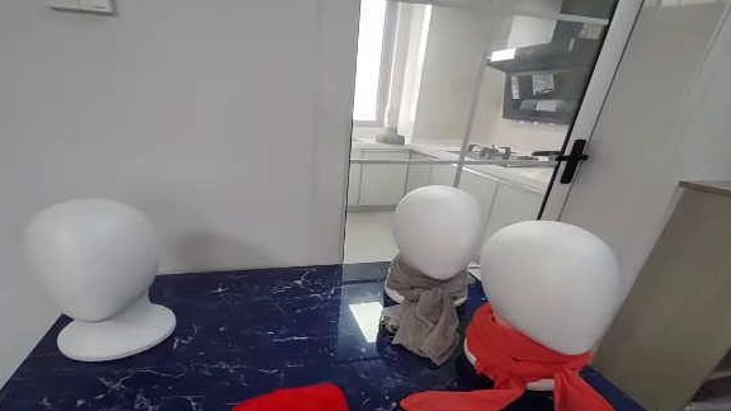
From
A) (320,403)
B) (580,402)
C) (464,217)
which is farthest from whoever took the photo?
(464,217)

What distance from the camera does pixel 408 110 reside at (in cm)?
329.7

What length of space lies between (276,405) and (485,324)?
0.336 metres

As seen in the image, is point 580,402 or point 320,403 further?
point 580,402

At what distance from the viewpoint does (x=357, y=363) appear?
54.9cm

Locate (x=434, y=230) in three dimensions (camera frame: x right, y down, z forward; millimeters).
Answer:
(117, 58, 674)

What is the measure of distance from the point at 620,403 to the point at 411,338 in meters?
0.298

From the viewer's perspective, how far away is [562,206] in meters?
1.344

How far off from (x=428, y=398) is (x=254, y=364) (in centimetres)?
24.9

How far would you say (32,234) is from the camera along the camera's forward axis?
1.601ft

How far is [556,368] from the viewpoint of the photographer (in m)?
0.480

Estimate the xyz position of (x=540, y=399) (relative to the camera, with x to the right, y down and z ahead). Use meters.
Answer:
(0.232, 0.341, 0.501)

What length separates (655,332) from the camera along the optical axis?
122.4 centimetres

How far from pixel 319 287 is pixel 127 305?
0.355 m

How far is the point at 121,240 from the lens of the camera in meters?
0.517

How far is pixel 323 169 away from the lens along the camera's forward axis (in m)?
0.815

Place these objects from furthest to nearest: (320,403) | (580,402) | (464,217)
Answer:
(464,217) → (580,402) → (320,403)

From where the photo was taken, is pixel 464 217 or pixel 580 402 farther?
pixel 464 217

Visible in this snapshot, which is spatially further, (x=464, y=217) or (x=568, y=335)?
(x=464, y=217)

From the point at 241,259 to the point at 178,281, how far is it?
0.141 m

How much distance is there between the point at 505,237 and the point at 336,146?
1.370 feet

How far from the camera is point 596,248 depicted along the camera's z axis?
48.7 cm

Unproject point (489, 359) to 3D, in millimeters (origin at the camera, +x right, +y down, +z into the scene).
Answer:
(172, 284, 528)
